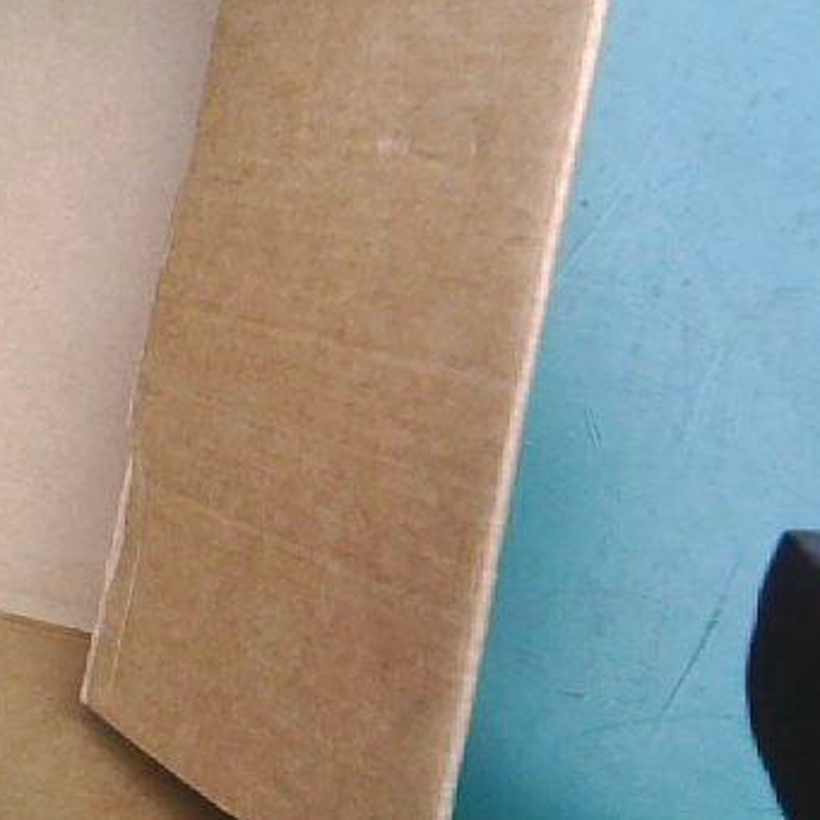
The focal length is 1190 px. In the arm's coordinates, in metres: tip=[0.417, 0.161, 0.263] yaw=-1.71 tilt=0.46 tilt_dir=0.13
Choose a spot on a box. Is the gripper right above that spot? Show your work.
Box: pixel (119, 133)
Going straight down, the gripper lands at: (371, 532)
Gap right in the image: about -0.075 m
Gap up in the image: about 0.087 m
Image right, in the arm's axes = (cos(yaw), sin(yaw)) = (cos(-1.71), sin(-1.71)) = (-0.139, -0.990)
Image up, in the arm's axes = (-sin(yaw), cos(yaw)) = (0.990, -0.139)
Move = gap right * image right + gap up * image up = -0.075 * (-0.139, -0.990) + 0.087 * (0.990, -0.139) = (0.097, 0.062) m
Goal = tip + move = (0.417, 0.161) + (0.097, 0.062) = (0.514, 0.223) m
Distance to move = sqrt(0.097^2 + 0.062^2) = 0.115 m
Lined up (within 0.02 m)? 0.115 >= 0.02, so no
